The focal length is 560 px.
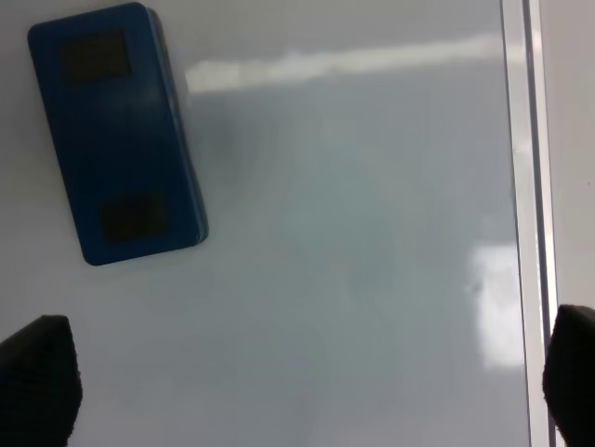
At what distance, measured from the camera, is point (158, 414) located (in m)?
0.285

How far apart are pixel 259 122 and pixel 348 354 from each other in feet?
0.403

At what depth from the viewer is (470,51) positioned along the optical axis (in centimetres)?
27.4

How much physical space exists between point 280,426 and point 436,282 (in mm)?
106

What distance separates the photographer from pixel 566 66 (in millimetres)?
274

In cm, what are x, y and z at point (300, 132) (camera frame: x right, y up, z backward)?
(0.1, 4.5, -27.7)

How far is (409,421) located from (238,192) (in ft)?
0.467

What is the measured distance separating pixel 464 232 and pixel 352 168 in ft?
0.207

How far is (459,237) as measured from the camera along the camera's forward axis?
0.279 metres

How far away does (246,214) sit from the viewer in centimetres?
27.9

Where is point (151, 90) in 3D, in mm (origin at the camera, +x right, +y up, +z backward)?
(-66, 60, -255)

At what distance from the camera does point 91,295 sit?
282 mm

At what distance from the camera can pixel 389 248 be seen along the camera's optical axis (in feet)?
0.918

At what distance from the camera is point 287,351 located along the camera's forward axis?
283 mm

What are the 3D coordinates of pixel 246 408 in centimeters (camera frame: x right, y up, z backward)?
(-2.6, -9.2, -28.5)

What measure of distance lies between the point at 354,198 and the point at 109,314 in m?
0.134

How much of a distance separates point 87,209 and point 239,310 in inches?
3.39

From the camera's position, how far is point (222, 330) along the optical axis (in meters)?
0.283
